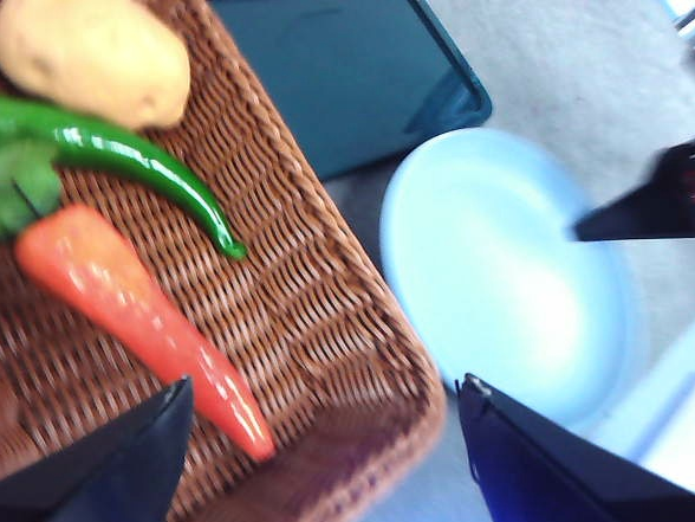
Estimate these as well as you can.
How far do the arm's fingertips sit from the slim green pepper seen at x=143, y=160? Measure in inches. 7.3
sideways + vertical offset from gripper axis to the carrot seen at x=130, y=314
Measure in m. 0.085 left, then 0.021 down
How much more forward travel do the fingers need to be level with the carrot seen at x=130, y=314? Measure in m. 0.097
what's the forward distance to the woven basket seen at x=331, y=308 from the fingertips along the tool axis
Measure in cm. 14.1
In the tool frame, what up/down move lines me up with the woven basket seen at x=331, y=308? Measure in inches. 1.5 down
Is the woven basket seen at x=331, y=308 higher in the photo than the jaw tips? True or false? True.
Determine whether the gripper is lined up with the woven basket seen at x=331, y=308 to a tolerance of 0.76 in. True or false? False.
